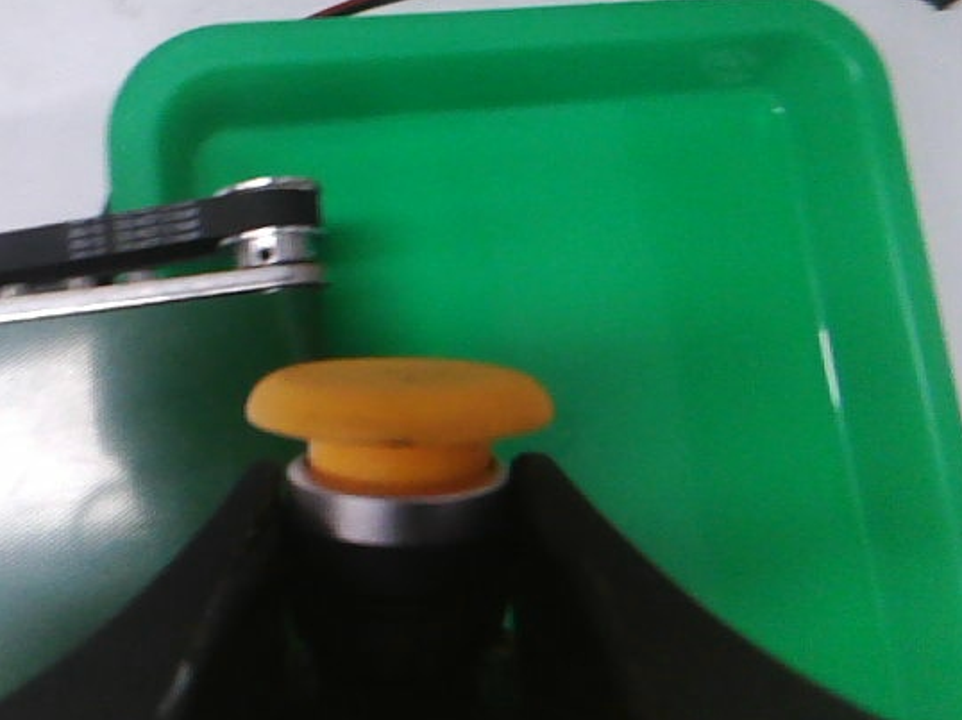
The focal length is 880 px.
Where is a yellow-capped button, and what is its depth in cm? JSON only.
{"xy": [392, 426], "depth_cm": 9.6}
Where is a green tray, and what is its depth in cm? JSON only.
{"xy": [642, 202], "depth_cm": 31.1}
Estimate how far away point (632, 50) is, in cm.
29.2
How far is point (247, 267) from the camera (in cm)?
21.3
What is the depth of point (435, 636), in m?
0.096
